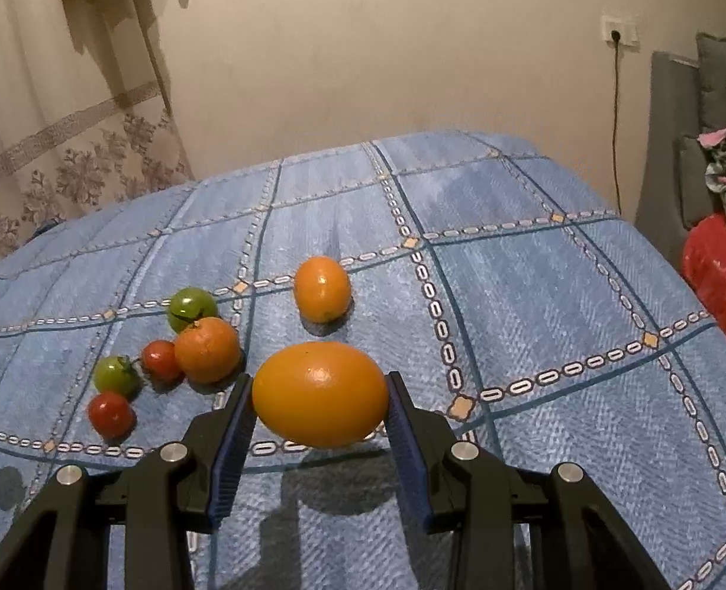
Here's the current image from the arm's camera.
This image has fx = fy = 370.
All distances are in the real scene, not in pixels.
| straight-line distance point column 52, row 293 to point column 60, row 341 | 9.5 cm |
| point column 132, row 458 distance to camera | 15.3 cm |
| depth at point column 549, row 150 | 104.9 cm |
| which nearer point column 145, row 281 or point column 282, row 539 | point column 282, row 539 |
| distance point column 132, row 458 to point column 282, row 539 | 9.7 cm |
